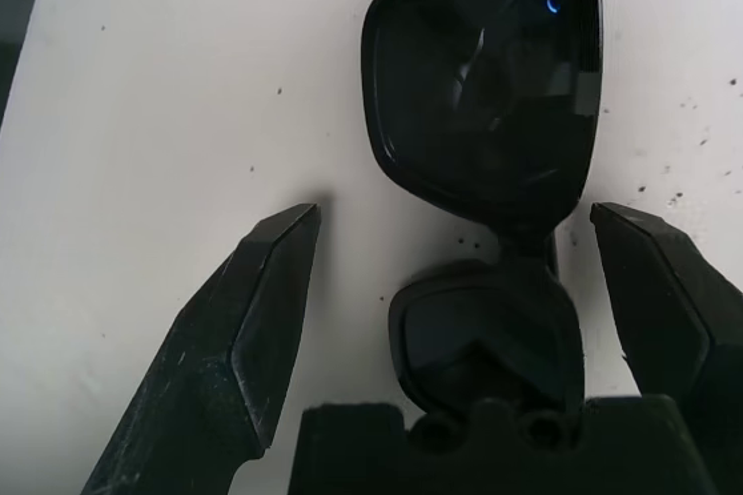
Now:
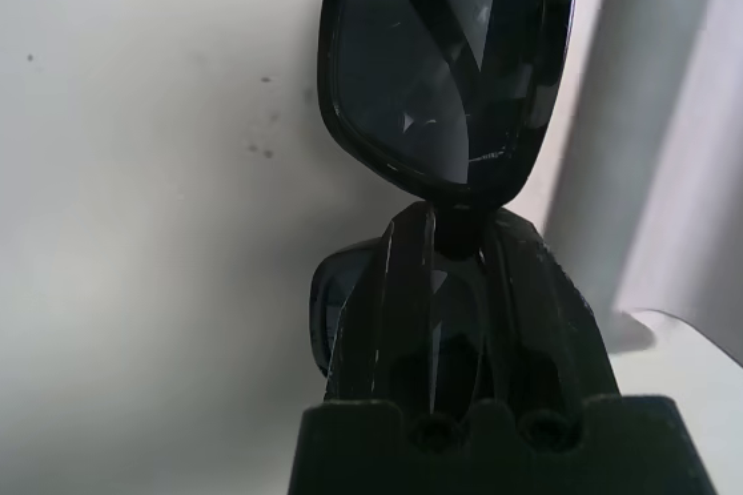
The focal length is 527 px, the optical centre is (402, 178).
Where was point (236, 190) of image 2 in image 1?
[411, 260]
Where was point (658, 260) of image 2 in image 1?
out of view
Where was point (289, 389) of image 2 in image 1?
hidden
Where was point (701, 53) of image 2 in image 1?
out of view
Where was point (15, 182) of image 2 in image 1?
[190, 255]
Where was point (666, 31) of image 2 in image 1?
out of view
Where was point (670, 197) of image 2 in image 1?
out of view
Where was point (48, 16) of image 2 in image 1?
[211, 84]
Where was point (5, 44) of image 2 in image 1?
[174, 117]
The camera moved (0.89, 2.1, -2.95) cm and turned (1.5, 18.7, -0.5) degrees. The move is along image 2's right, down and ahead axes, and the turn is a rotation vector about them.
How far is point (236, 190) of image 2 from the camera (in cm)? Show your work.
Match in image 1: (411, 260)
Lens distortion: small
Without the rotation = (411, 260) rotated by (-1.5, -18.7, 0.5) degrees = (232, 278)
Shift in y = 278 - 190 = 88 px
Pixels from centre = 278 - 178 = 100 px
Depth = (focal length * move down - pixels from centre * move ahead) / shift = (527 * 2.1 - 100 * (-2.95)) / 88 = (1106.7 - (-295)) / 88 = 1401.7 / 88 = 15.9 cm
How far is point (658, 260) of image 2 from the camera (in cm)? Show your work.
Match in image 1: out of view, so can't triangulate
Estimated depth: about 23.7 cm
